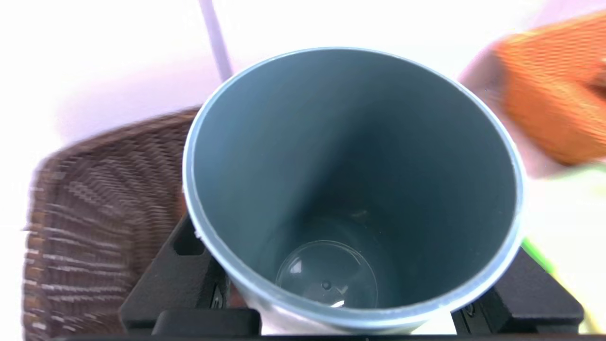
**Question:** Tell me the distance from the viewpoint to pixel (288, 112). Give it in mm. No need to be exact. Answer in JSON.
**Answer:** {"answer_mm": 108}

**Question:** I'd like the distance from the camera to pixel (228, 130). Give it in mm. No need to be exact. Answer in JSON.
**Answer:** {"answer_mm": 92}

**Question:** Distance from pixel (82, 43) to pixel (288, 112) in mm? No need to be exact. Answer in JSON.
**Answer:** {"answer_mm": 208}

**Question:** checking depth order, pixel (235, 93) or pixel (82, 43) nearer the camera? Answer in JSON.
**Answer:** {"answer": "pixel (235, 93)"}

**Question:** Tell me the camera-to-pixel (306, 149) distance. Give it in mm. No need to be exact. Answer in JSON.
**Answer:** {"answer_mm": 125}

